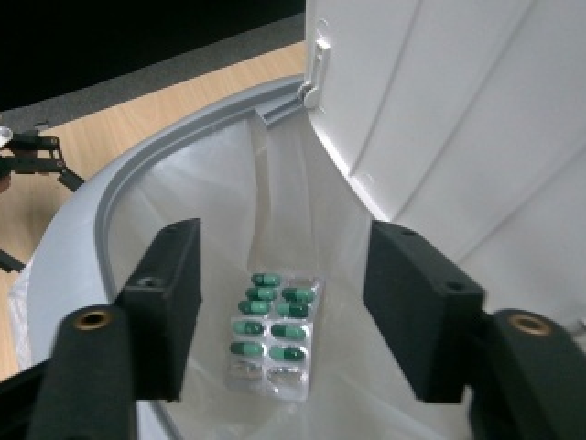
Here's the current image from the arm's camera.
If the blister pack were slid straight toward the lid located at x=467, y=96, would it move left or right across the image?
right

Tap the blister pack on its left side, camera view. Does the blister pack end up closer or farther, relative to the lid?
closer

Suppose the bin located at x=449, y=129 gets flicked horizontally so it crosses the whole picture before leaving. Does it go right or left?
left

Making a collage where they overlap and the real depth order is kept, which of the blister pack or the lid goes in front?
the lid

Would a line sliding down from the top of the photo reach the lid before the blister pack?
yes

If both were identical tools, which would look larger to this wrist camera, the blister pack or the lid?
the lid

